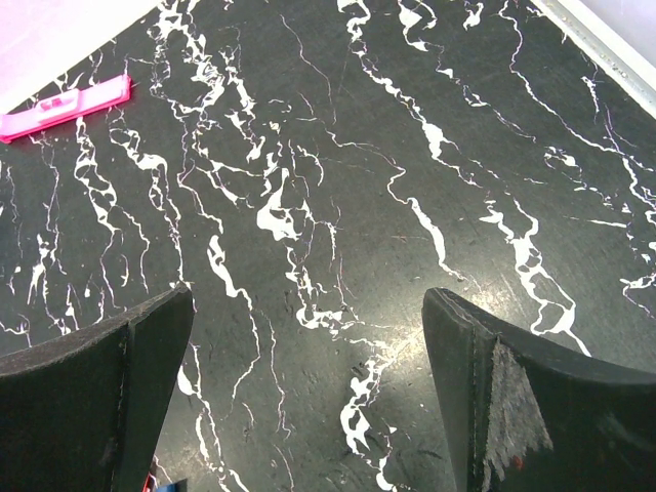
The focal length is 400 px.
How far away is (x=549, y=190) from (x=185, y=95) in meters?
0.306

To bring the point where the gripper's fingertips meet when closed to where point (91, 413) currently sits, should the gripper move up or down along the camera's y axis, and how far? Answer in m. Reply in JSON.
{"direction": "down", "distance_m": 0.017}

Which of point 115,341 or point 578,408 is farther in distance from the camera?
point 115,341

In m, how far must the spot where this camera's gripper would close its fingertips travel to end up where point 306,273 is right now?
0.127

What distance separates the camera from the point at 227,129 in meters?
0.334

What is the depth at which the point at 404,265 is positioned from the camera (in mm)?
258

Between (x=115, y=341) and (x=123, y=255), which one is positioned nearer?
(x=115, y=341)

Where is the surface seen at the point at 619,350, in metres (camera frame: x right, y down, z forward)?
(0.153, 0.053, 0.210)

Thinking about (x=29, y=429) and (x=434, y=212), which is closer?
(x=29, y=429)

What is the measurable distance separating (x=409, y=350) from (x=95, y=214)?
29.0 cm

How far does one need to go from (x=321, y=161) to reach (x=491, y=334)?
0.224 meters

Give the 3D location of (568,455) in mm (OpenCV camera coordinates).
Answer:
(39, 34, 66)

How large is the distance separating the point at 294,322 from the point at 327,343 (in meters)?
0.027

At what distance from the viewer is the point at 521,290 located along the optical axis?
233 mm

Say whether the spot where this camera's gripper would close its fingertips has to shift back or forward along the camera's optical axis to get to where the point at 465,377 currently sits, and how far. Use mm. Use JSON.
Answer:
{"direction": "back", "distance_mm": 43}

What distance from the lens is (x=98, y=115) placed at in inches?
15.27

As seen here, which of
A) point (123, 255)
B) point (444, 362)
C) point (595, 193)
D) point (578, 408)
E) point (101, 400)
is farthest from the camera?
point (123, 255)

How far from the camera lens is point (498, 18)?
0.943 ft

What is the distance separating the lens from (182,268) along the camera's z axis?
0.308 m

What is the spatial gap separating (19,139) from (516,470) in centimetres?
51.5

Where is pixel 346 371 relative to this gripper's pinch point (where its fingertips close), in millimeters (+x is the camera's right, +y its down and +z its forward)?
(19, 59, 100)

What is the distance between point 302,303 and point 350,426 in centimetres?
8.2

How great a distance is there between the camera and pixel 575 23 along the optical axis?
0.270 metres

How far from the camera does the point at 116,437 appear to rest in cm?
9.2

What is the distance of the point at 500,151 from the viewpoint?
0.260m

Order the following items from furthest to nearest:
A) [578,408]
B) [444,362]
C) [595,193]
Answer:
[595,193]
[444,362]
[578,408]

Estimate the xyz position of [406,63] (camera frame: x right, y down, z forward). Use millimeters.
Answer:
(58, -140, 300)
